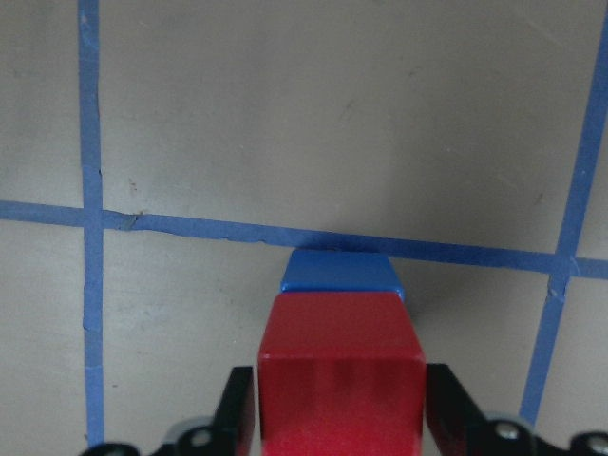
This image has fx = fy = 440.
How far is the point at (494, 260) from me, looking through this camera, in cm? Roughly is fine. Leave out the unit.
22

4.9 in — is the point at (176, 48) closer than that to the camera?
no

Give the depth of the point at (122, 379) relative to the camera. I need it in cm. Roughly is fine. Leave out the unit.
24

